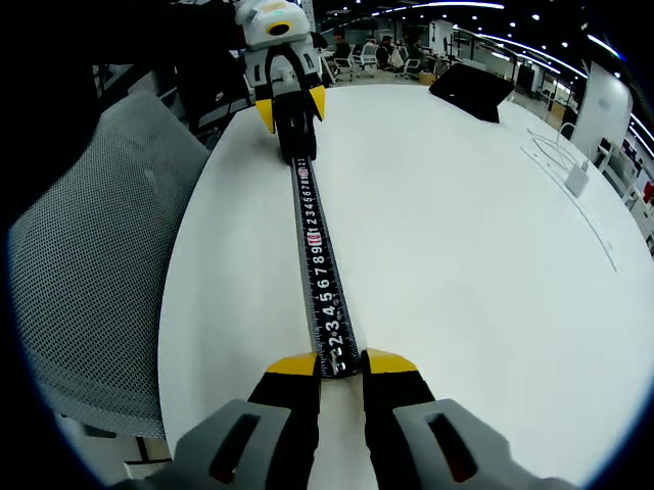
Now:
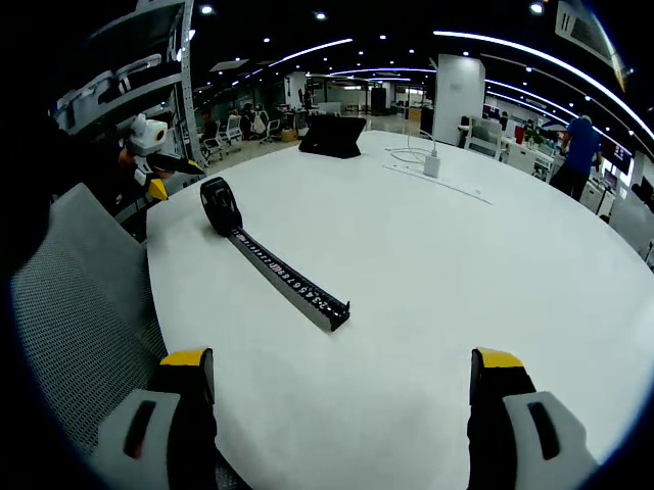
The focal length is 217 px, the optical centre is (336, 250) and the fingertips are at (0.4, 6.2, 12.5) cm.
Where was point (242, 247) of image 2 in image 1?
[295, 187]
